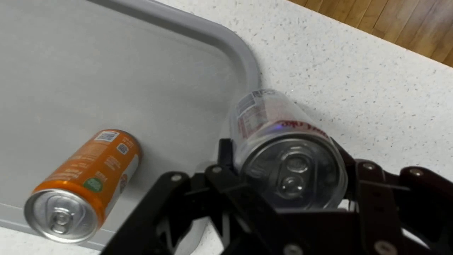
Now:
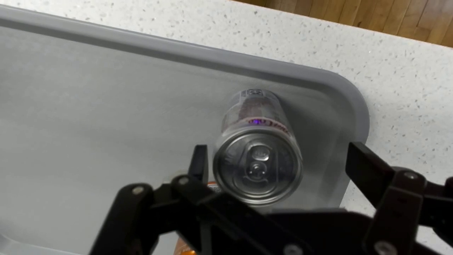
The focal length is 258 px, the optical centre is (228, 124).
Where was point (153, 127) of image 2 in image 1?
[49, 64]
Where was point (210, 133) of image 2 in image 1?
[109, 78]
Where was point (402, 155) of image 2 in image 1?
hidden
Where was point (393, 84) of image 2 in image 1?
[287, 52]
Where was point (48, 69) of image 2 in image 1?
out of view
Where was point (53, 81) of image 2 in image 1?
out of view
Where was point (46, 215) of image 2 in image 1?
out of view
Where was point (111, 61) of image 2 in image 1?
out of view
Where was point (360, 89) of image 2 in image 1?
[258, 52]
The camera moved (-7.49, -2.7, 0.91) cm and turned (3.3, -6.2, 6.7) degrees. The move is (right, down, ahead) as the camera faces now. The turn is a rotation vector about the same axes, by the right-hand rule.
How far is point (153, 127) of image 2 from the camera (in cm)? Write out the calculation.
Match in image 1: (49, 64)
Lens distortion: small
Corrected for the turn = (49, 64) rotated by (-3.3, 6.2, -6.7) degrees = (85, 101)
Parallax in x = 85 − 153 = -68 px
Pixels from centre = 85 − 228 = -143 px
Depth = (focal length × move right − pixels from centre × move ahead) / parallax = (258 × (-7.49) − (-143) × 0.91) / (-68) = (-1932.42 − (-130.13)) / (-68) = -1802.29 / (-68) = 26.5 cm
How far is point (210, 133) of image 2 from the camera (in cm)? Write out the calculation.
Match in image 1: (109, 78)
Lens distortion: small
Corrected for the turn = (109, 78) rotated by (-3.3, 6.2, -6.7) degrees = (139, 107)
Parallax in x = 139 − 210 = -71 px
Pixels from centre = 139 − 228 = -89 px
Depth = (focal length × move right − pixels from centre × move ahead) / parallax = (258 × (-7.49) − (-89) × 0.91) / (-71) = (-1932.42 − (-80.99)) / (-71) = -1851.43 / (-71) = 26.1 cm
